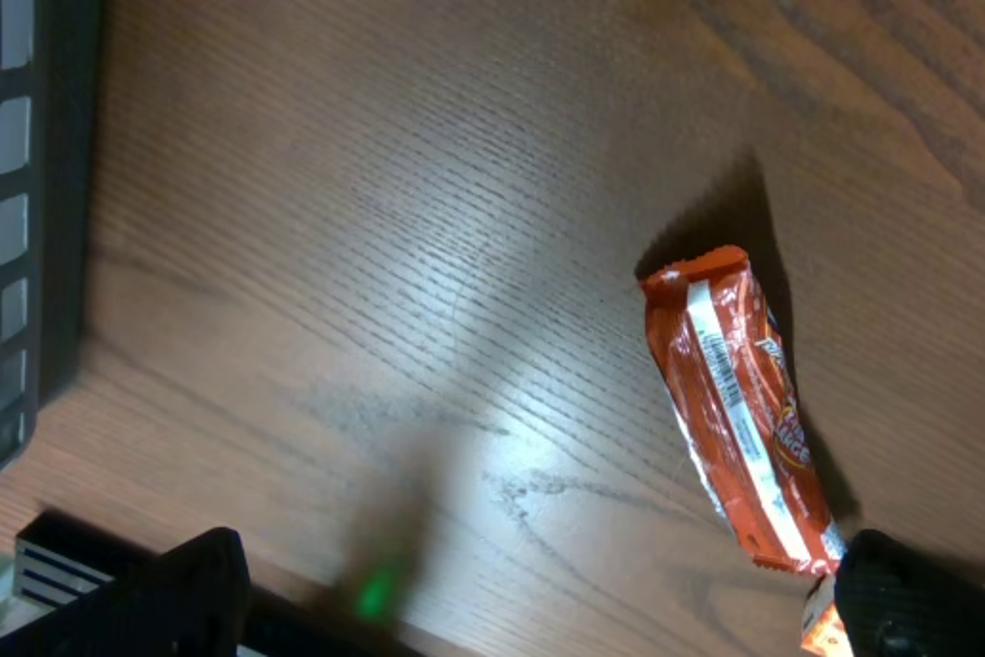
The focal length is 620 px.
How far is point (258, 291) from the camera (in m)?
0.286
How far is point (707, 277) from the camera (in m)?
0.227
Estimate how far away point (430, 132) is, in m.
0.242
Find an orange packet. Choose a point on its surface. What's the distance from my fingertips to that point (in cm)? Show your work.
Where the fingertips would meet: pixel (533, 564), depth ~ 9.5 cm
Orange packet: pixel (711, 325), depth ~ 23.4 cm
Ahead = object depth - fingertip depth = 23.4 - 9.5 = 13.9 cm
Right of the fingertips ~ 6.6 cm
Down from the fingertips ~ -4.1 cm
Distance = sqrt(ahead**2 + right**2 + down**2) = sqrt(13.9**2 + 6.6**2 + (-4.1)**2) = 15.9 cm
